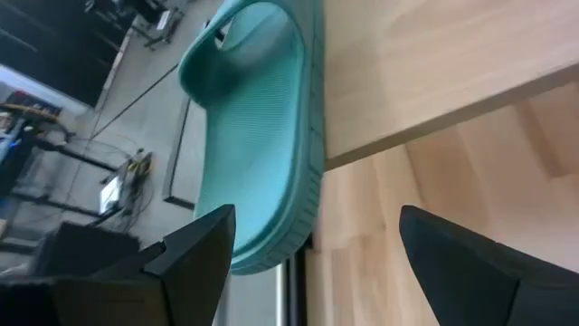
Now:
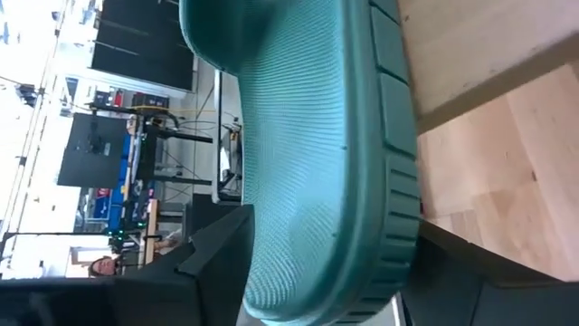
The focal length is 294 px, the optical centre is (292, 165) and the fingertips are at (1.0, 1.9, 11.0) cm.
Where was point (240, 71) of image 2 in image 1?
[210, 109]
